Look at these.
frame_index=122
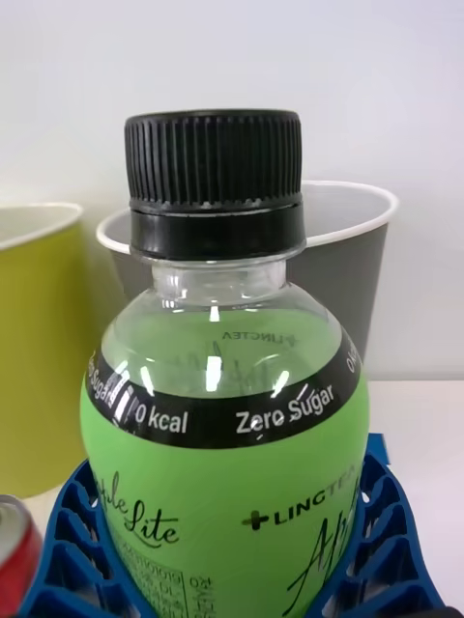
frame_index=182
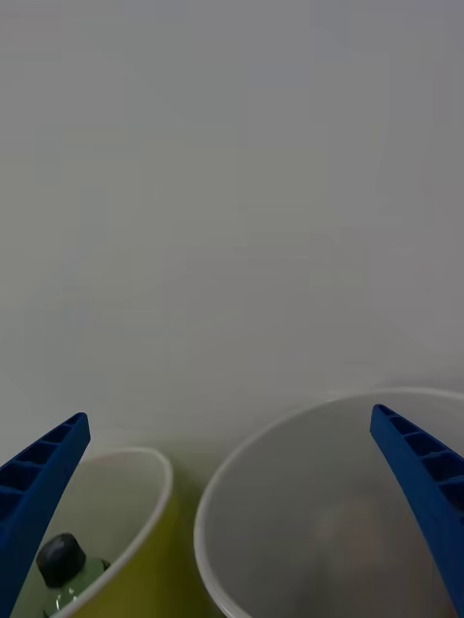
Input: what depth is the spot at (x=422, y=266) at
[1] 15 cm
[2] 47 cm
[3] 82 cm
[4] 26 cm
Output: [4] 26 cm
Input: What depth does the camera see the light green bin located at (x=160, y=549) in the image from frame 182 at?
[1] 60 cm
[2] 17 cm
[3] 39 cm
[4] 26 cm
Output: [4] 26 cm
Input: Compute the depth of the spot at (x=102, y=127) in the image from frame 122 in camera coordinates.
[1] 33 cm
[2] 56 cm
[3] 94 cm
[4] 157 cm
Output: [1] 33 cm
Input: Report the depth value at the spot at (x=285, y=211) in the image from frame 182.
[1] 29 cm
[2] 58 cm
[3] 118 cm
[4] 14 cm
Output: [1] 29 cm
